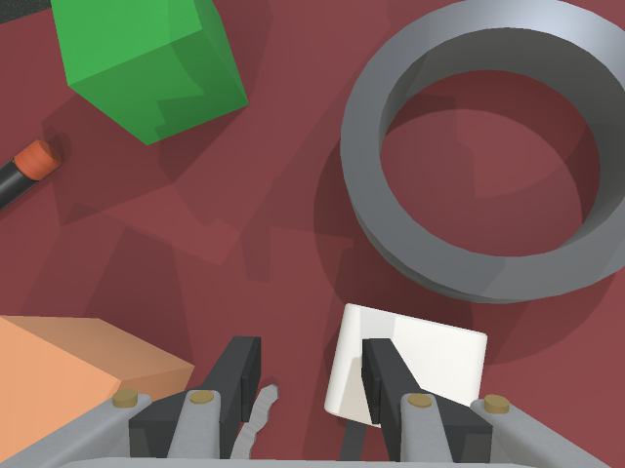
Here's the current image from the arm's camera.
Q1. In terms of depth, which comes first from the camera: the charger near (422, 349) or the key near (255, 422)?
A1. The charger

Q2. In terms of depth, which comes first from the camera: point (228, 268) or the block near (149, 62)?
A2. The block near (149, 62)

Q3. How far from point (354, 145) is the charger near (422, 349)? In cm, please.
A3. 6.7 centimetres

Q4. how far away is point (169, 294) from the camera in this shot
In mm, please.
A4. 166 millimetres

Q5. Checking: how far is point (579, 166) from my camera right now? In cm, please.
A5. 15.1 centimetres

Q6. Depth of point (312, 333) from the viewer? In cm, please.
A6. 15.4 centimetres

